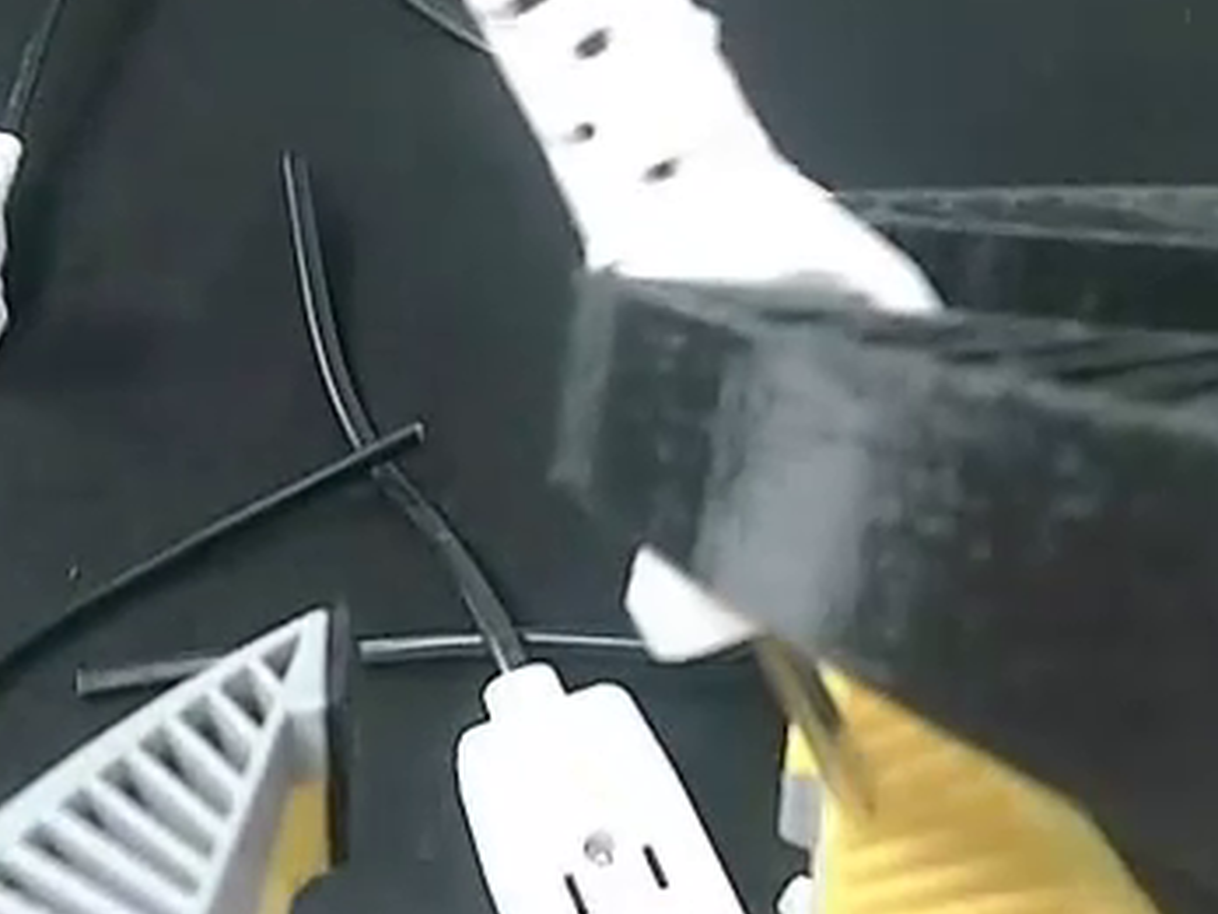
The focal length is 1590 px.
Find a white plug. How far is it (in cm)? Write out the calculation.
Location: (614, 898)
Opposite edges: (493, 901), (697, 817)
Size in the image = √((697 - 493)² + (901 - 817)²) = 221 px
Actual size ≈ 3.3 cm
Distance = focal length · actual size / size in the image = 1590 · 3.3 / 221 = 23.7 cm
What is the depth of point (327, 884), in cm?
25.0
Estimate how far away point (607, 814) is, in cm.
23.8
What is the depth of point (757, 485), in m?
0.083
